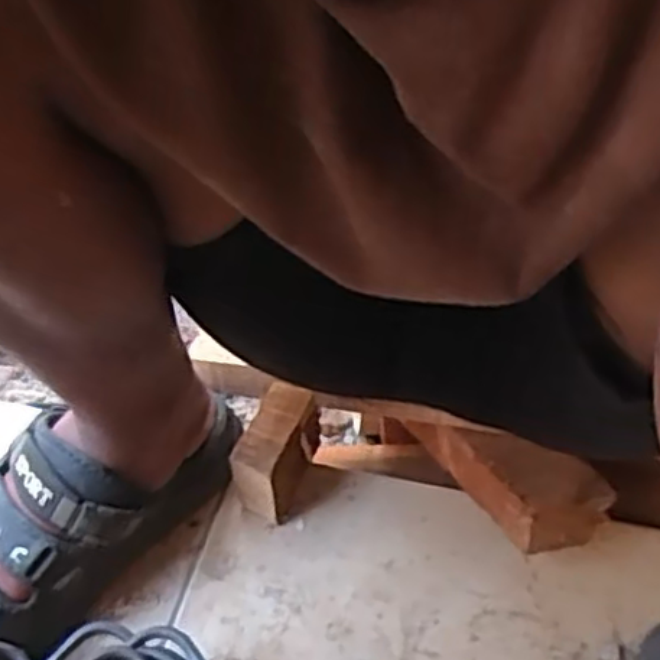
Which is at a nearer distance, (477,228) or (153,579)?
(477,228)

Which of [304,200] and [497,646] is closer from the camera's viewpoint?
[304,200]

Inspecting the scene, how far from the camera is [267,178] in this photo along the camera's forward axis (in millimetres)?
241

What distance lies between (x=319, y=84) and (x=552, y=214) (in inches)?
2.89

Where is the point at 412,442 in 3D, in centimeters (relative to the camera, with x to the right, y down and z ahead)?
(6.4, 8.7, 67.7)

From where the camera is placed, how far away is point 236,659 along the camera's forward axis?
1.697 feet

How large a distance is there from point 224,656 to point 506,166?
0.393 meters

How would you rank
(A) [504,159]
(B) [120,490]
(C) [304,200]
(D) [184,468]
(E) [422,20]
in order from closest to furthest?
(E) [422,20], (A) [504,159], (C) [304,200], (B) [120,490], (D) [184,468]

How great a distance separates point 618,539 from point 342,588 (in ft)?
0.589

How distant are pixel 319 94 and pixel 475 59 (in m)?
0.045

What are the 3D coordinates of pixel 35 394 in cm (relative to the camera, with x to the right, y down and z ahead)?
(-27.4, 6.0, 79.4)

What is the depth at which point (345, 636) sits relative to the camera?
52.7 cm

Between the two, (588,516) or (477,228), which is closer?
(477,228)

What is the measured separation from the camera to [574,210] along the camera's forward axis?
0.746ft

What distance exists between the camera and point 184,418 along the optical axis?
55.3cm

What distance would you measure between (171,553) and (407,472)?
0.629ft

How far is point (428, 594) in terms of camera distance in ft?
1.791

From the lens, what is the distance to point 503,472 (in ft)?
1.805

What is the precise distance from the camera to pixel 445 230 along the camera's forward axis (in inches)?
10.06

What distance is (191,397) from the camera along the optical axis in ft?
1.830

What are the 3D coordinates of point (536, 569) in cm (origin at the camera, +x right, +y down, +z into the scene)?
(12.9, 14.9, 55.3)

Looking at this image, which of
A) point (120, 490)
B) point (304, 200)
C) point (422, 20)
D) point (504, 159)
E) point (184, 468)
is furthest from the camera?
point (184, 468)

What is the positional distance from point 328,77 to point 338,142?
0.062ft
